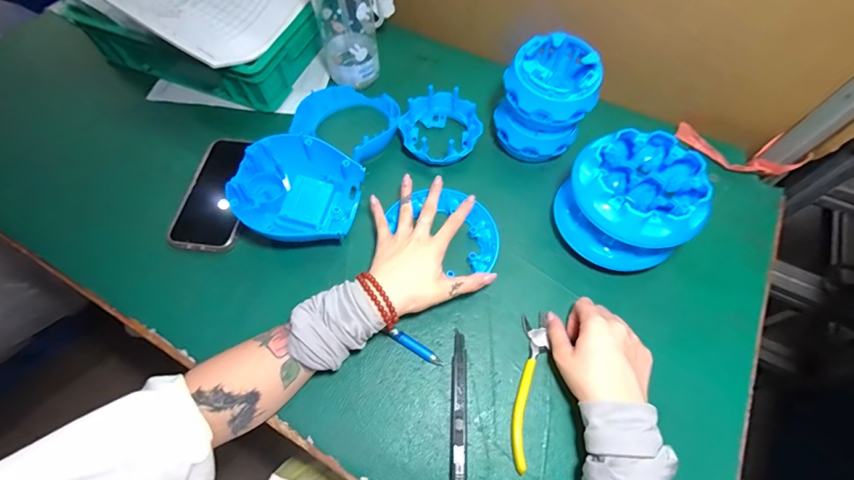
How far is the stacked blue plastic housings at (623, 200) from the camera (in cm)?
42.1
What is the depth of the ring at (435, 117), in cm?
51.0
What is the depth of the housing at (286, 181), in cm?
44.9
